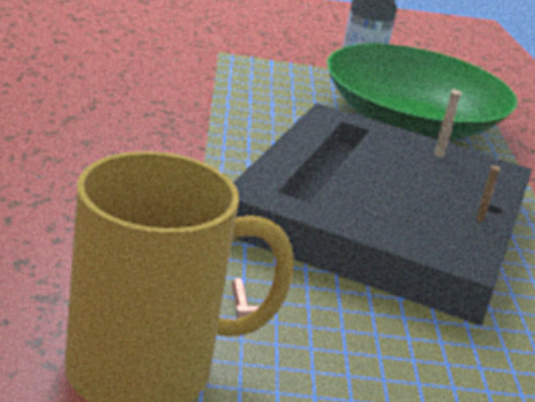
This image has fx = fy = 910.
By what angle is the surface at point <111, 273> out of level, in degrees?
90

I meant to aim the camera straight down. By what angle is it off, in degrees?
61

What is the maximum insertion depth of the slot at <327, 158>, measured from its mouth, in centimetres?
2.0

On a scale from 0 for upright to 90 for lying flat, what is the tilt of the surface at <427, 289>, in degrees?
0

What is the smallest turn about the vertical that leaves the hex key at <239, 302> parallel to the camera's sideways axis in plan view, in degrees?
81

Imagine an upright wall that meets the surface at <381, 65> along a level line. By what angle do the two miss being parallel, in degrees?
42

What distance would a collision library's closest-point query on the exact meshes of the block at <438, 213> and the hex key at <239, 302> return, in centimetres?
5.0

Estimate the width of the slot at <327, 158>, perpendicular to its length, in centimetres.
2.5

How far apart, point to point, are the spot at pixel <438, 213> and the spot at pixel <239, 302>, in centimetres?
17.3

